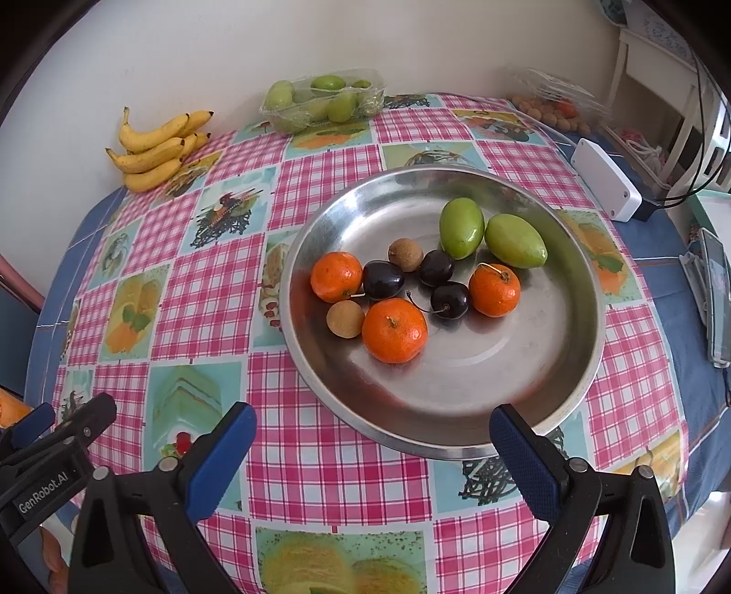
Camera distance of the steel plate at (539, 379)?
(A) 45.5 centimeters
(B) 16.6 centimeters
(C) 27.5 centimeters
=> (B)
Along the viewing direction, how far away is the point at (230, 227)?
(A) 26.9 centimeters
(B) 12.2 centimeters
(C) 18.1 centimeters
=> (A)
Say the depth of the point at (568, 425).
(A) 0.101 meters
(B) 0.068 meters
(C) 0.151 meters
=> (C)
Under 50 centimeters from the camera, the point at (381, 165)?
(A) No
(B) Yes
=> (B)
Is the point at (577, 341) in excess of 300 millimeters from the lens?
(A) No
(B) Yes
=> (A)
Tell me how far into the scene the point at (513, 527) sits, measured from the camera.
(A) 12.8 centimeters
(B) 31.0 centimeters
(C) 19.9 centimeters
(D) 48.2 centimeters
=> (A)
